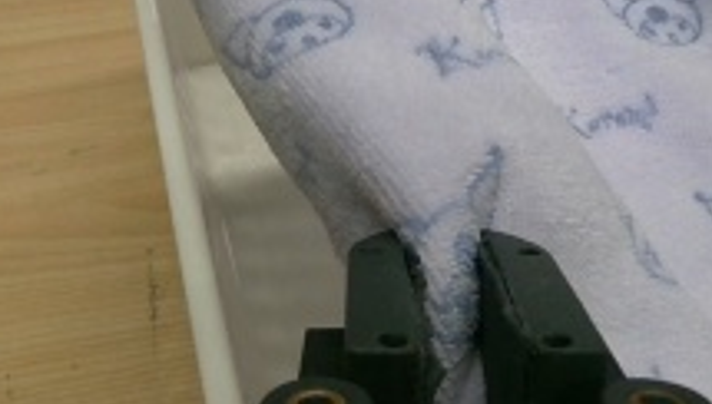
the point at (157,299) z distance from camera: 23.0 cm
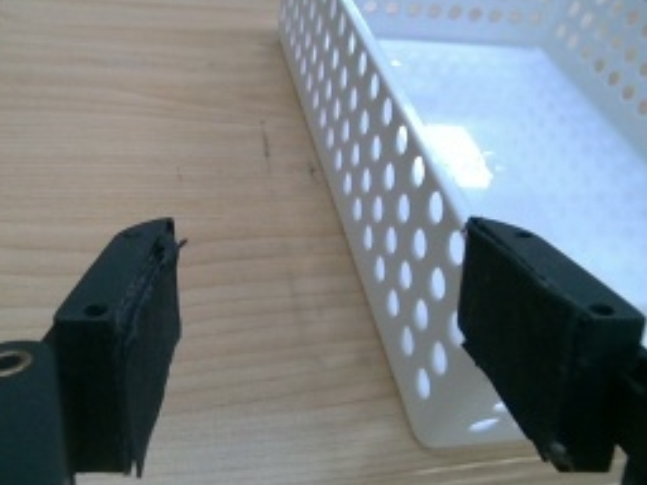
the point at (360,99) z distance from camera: 20.7 cm
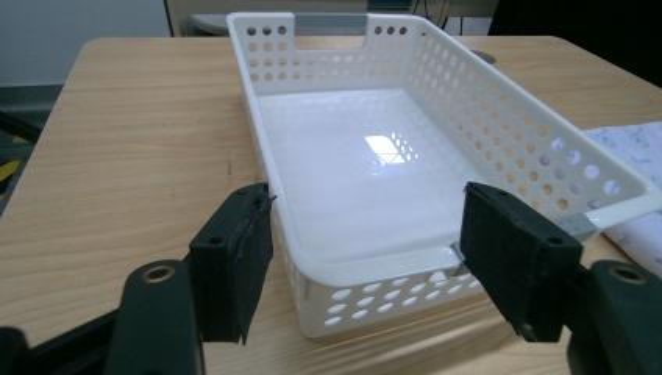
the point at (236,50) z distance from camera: 25.5 cm
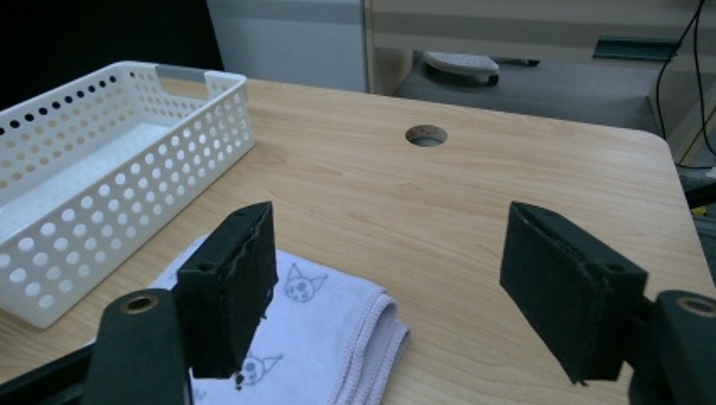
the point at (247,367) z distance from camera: 21.1 cm
